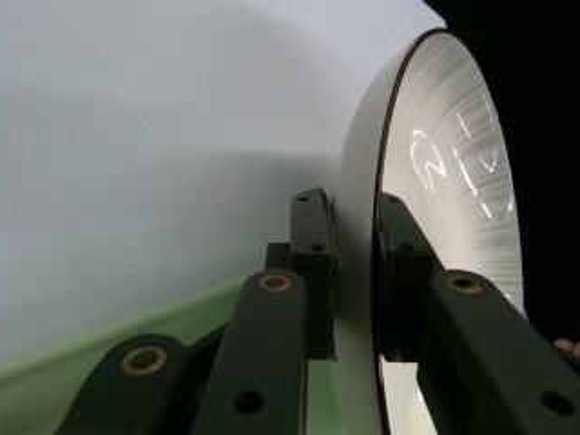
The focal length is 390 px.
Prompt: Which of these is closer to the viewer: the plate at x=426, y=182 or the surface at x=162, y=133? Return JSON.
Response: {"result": "surface at x=162, y=133"}

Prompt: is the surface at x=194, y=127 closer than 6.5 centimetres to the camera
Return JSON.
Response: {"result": false}

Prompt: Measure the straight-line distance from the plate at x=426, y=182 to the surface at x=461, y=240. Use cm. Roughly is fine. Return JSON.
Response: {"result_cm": 4}

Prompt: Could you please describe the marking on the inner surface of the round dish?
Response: It has fine grey streaks on a glossy white surface.

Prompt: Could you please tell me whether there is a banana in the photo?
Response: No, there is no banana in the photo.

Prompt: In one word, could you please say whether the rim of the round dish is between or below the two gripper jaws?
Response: Between

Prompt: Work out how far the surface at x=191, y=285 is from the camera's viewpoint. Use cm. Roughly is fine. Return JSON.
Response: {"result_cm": 14}

